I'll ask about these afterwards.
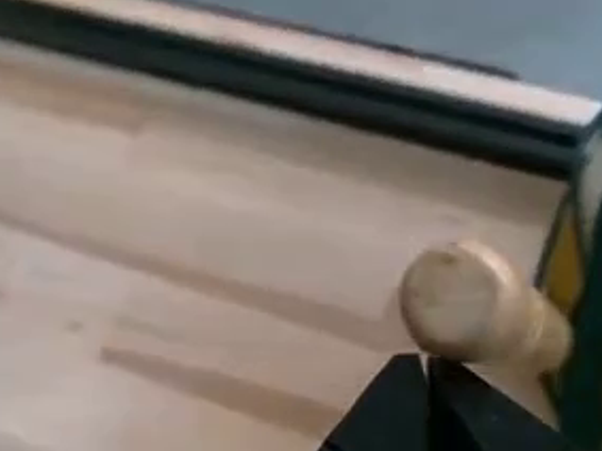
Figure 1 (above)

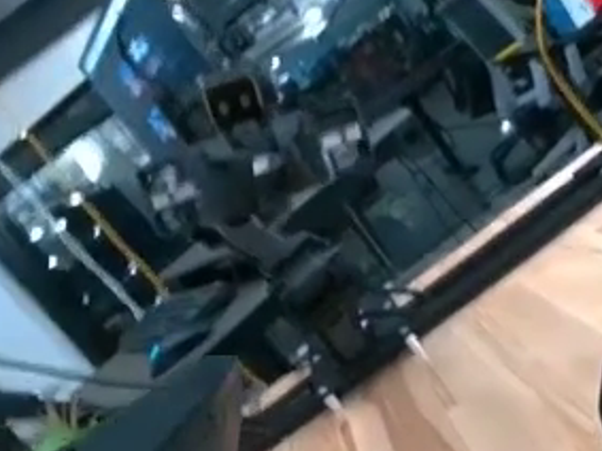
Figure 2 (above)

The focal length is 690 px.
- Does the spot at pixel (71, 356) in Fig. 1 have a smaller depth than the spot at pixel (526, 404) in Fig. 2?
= yep
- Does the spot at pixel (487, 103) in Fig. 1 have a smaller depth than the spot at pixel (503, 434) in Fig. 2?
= yep
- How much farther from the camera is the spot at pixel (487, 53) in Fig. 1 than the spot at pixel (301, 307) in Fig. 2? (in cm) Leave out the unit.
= 57.4
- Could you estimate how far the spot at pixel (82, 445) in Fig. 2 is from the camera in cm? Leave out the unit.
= 7.5
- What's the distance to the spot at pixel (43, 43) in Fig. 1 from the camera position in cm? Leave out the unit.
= 38.5
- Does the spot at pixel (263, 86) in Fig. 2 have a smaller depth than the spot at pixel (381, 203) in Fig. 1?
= nope
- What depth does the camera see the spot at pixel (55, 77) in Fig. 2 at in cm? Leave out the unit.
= 421.5
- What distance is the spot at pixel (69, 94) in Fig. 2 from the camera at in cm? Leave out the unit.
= 421.9
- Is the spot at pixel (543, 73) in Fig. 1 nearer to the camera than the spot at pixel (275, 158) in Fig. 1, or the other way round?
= spot at pixel (275, 158) in Fig. 1
